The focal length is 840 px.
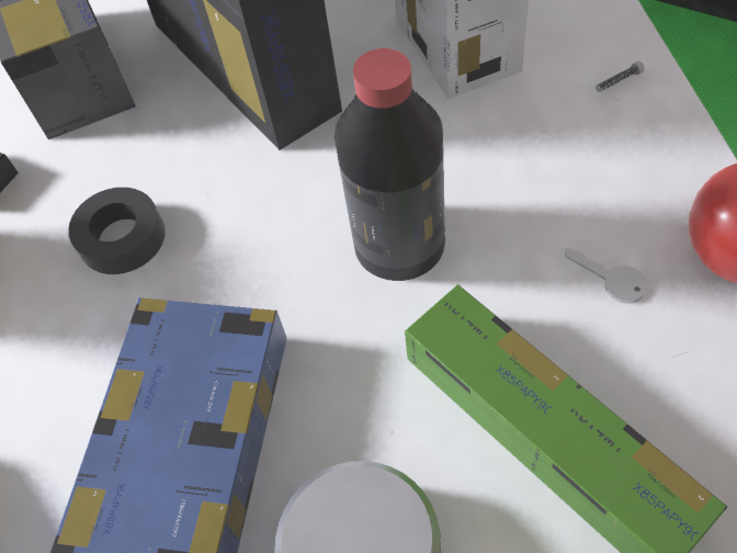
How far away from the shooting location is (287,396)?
50.9 cm

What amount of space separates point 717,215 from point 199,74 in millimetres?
403

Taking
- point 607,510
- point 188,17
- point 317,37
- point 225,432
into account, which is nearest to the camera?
point 607,510

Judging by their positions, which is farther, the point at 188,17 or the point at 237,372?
the point at 188,17

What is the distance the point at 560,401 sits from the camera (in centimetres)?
45.1

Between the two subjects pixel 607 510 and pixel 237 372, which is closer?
pixel 607 510

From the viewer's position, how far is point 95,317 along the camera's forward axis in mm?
552

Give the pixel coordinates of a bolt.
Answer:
(621, 76)

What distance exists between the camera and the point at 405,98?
433 mm

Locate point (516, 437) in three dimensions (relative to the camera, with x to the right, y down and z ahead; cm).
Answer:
(8.0, 8.7, 45.2)

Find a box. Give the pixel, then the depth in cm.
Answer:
[57,61], 59.1 cm

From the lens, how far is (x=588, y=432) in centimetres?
44.0

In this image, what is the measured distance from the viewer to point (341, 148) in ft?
1.52

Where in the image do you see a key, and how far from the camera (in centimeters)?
(614, 278), 52.9 centimeters

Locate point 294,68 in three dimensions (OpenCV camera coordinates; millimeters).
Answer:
(-50, -140, 567)

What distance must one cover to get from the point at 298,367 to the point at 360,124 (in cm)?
16.0

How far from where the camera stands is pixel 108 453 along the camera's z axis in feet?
1.51

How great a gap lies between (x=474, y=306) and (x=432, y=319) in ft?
0.09

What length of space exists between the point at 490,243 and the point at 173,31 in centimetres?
30.7

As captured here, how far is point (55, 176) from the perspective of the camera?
62.0 cm
